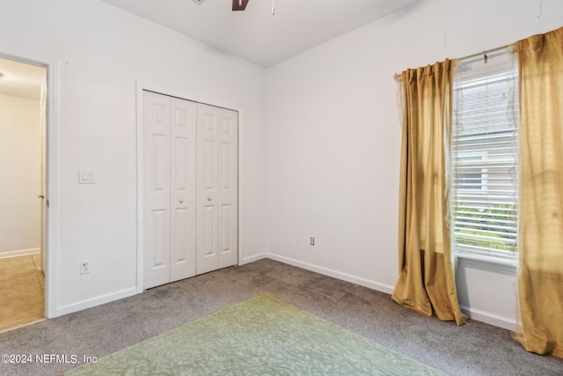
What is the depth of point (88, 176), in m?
2.408
